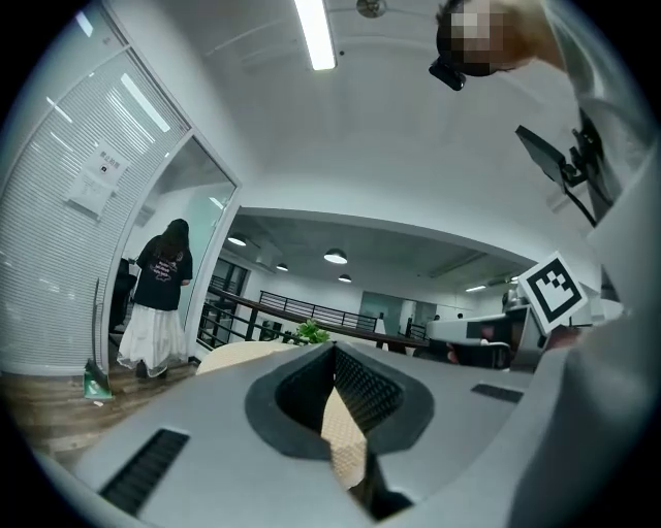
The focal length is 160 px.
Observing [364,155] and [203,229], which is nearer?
[203,229]

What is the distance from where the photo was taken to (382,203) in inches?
65.34

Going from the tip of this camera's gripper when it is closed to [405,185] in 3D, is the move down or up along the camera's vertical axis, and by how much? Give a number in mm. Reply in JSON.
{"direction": "up", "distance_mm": 1050}

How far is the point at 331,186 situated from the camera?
1833 millimetres

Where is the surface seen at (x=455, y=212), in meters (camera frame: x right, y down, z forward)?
(1.497, -0.623, 1.505)

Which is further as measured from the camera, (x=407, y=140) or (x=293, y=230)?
(x=293, y=230)

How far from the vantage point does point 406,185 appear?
1694 mm

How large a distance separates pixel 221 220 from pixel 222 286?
5.658m

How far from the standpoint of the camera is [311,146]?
2.131 meters

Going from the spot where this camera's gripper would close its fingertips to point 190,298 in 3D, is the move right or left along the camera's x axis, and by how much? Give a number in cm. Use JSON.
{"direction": "left", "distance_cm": 159.9}

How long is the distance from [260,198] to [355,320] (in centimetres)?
640.5

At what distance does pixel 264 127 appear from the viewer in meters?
1.838

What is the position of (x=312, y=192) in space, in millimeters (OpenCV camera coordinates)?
(-225, -920, 1845)

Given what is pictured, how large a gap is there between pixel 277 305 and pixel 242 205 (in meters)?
6.351

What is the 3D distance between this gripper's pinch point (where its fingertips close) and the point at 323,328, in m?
1.422

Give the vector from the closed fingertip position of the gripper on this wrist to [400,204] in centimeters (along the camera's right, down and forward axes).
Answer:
(79.3, -74.8, 151.8)

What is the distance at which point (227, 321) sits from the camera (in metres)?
6.254

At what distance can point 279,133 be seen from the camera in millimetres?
2115

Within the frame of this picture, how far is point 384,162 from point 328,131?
1.042 meters

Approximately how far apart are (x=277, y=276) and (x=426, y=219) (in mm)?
7326

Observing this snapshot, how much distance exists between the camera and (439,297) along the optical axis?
637.6 cm

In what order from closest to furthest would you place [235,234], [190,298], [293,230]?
[190,298], [235,234], [293,230]

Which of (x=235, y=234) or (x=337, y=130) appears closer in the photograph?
(x=337, y=130)

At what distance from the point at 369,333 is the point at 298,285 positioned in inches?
252.54

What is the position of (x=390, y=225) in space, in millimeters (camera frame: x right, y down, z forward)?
(680, -447, 1649)

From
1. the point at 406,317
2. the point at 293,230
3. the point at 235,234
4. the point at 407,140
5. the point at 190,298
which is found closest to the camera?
the point at 190,298

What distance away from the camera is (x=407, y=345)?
4.197 feet
